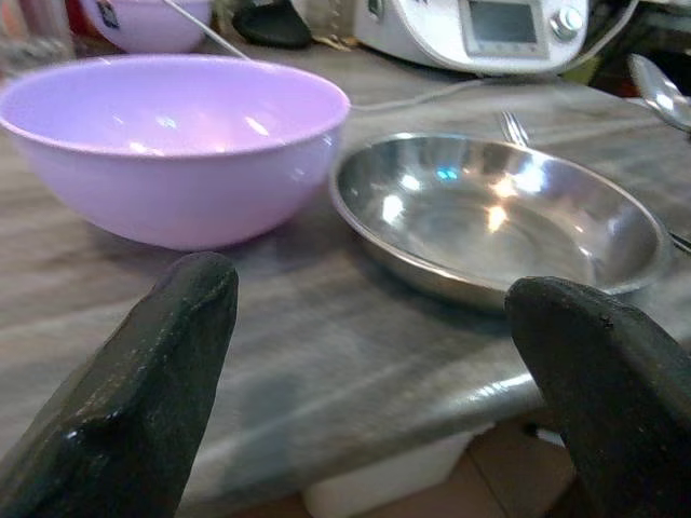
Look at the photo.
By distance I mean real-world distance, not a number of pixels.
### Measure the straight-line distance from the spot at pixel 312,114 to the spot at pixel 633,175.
27.2 cm

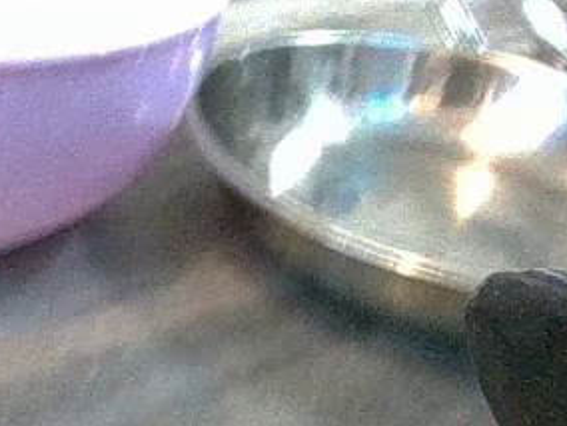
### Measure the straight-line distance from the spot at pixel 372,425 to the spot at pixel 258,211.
5.2 cm

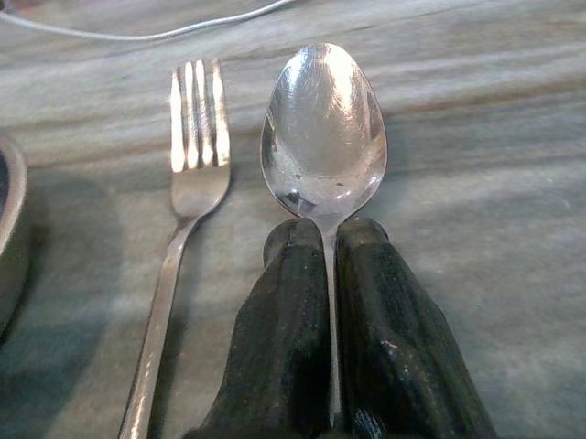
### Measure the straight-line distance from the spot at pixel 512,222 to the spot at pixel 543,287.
2.1 cm

